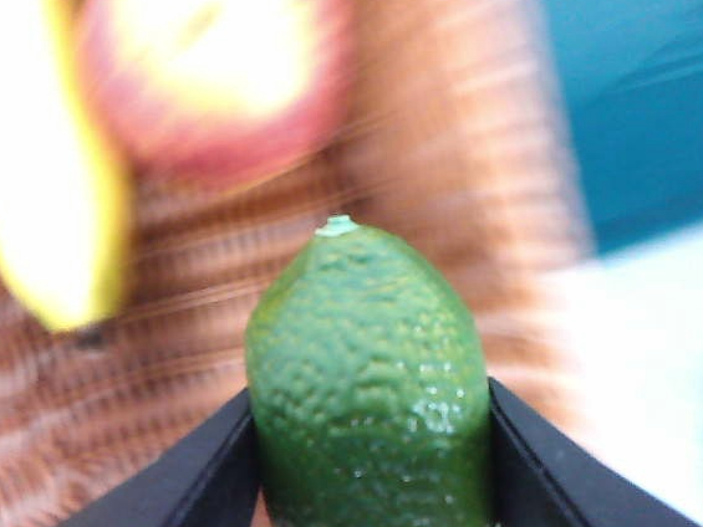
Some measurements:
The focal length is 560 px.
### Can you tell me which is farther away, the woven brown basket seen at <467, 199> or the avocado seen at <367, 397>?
woven brown basket

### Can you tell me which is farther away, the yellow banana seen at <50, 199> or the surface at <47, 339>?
surface at <47, 339>

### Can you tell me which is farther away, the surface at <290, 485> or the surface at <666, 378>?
surface at <666, 378>

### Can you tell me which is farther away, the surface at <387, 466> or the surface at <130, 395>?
surface at <130, 395>

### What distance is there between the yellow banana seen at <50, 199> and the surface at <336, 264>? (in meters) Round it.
0.10

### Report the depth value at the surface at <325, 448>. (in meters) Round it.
0.09

